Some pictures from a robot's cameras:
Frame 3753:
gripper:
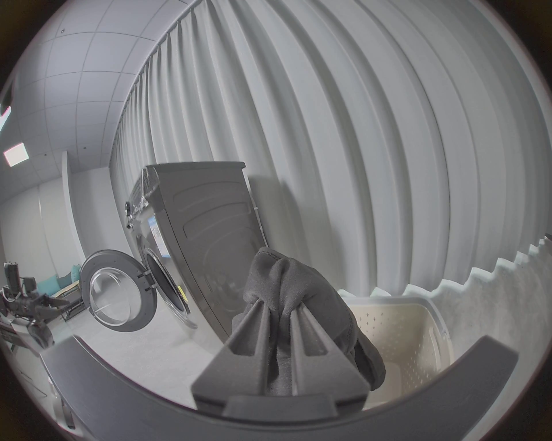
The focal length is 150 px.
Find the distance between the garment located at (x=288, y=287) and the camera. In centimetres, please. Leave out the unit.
8.7

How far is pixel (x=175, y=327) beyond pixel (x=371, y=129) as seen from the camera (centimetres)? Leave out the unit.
32.2

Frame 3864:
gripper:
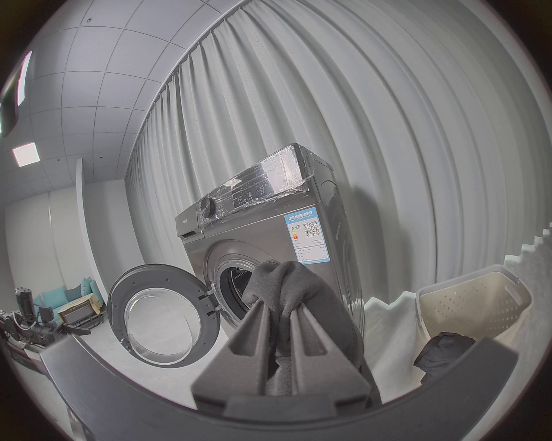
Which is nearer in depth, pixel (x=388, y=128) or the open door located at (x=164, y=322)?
open door located at (x=164, y=322)

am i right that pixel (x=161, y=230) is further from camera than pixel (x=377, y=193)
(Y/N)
Y

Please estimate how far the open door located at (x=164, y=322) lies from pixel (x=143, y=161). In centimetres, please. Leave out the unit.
277.7

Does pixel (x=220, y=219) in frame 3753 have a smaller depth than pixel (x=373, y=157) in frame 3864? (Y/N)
Y

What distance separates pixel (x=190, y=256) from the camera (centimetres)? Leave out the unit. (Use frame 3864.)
57.0

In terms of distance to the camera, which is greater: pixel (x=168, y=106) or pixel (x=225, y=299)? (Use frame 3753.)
pixel (x=168, y=106)

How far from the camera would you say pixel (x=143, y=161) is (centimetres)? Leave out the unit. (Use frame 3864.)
193.1

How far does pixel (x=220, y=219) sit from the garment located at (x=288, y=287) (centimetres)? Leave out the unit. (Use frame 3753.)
43.8

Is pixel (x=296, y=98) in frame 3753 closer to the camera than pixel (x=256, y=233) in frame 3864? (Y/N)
N

